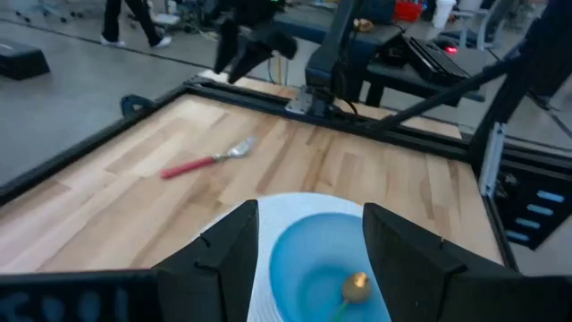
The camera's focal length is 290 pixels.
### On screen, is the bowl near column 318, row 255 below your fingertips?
Yes.

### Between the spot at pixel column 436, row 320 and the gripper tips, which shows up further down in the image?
The spot at pixel column 436, row 320.

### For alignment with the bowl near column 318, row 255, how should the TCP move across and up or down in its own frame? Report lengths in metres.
Right 0.030 metres; down 0.194 metres.

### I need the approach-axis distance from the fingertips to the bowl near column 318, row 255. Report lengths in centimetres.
Approx. 22.8 centimetres.

